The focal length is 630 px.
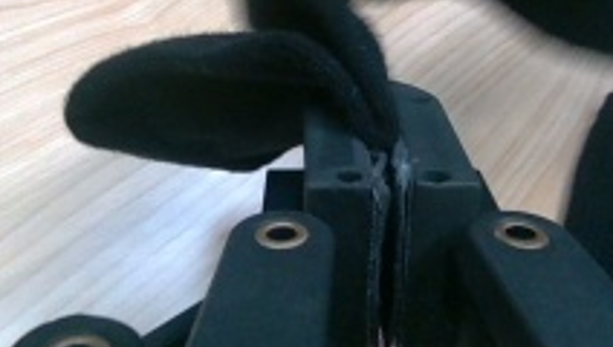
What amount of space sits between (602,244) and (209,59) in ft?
0.586

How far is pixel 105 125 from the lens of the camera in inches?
5.69

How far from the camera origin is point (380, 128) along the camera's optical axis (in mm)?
93

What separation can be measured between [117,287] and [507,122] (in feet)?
0.566

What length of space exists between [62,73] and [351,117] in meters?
0.184

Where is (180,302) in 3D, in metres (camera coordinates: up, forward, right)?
(-0.038, 0.192, -0.038)

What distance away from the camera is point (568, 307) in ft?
0.207

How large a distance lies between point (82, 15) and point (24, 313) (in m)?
0.140

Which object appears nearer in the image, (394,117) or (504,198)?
(394,117)

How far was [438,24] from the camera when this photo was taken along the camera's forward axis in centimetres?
30.9

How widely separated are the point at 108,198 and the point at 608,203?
0.606 feet

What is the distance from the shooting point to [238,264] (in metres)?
0.069

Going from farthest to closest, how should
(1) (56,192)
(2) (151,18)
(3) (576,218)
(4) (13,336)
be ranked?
(2) (151,18) → (3) (576,218) → (1) (56,192) → (4) (13,336)

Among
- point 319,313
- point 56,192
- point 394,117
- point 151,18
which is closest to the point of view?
point 319,313

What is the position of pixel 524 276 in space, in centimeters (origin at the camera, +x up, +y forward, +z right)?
(-1.1, 6.8, 2.3)

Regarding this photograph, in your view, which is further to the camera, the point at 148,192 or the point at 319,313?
the point at 148,192

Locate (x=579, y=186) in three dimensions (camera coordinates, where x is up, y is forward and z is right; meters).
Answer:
(-0.005, 0.249, 0.108)

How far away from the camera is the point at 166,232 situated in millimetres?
206

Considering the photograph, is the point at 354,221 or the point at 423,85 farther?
the point at 423,85

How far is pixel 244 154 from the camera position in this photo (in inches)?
6.07

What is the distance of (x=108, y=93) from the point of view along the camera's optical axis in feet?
0.427

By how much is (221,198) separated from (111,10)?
114mm

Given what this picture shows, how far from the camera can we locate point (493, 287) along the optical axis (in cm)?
6.9
